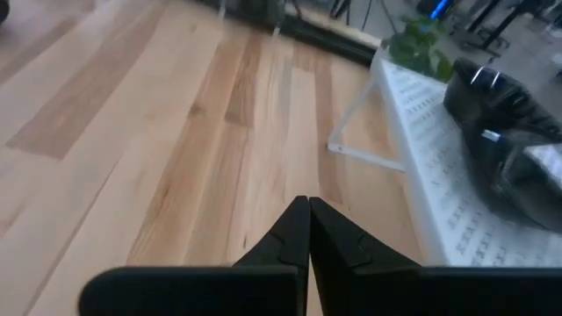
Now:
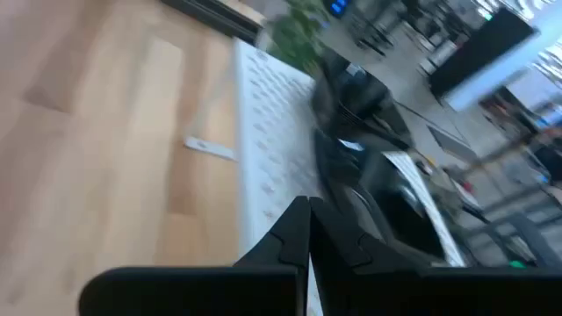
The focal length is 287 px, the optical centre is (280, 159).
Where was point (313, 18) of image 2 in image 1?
[427, 31]
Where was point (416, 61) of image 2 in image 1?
[545, 56]
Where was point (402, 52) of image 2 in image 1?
[523, 48]
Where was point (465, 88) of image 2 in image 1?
out of view
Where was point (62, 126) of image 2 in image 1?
[248, 136]
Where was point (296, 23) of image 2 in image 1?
[411, 38]
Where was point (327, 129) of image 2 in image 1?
[473, 124]
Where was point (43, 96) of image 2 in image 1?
[234, 116]
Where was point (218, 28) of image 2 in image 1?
[337, 52]
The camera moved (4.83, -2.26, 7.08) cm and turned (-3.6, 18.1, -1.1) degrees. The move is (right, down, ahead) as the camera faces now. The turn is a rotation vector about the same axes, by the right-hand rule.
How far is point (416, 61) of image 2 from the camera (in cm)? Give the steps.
In image 1: (545, 56)
Lens distortion: small
With the camera's turn undone = (545, 56) rotated by (3.6, -18.1, 1.1) degrees = (417, 61)
Parallax in x = 417 - 416 = 1 px, too small to triangulate
Estimated depth: about 503.0 cm
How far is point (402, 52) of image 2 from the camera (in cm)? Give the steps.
In image 1: (523, 48)
Lens distortion: small
With the camera's turn undone = (523, 48) rotated by (3.6, -18.1, 1.1) degrees = (402, 52)
Parallax in x = 402 - 402 = 0 px, too small to triangulate
Estimated depth: about 502.4 cm
